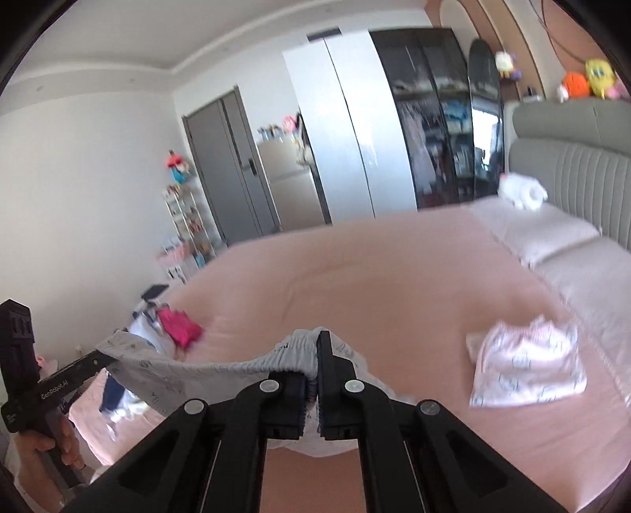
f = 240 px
Give the depth of the spot at (402,201) relative to the camera. (Unit: m)
1.89 m

The spot at (475,427) or the spot at (493,296), farther from camera?
The spot at (493,296)

what's the real distance the spot at (475,427) to the spot at (145,277)
(Unit: m)
2.48 m

Nearer to camera: the spot at (145,277), or the spot at (379,128)?
The spot at (379,128)

I need to know which of the spot at (255,154) and the spot at (264,267) is farther from the camera.
The spot at (255,154)

Please compute the straight-line distance between the spot at (255,154) and the spot at (493,296). (Unit: m)
2.58 m

In three-dimensional space, how far apart are the spot at (402,201) and the spot at (264,267)? (Unit: m)
1.39 m

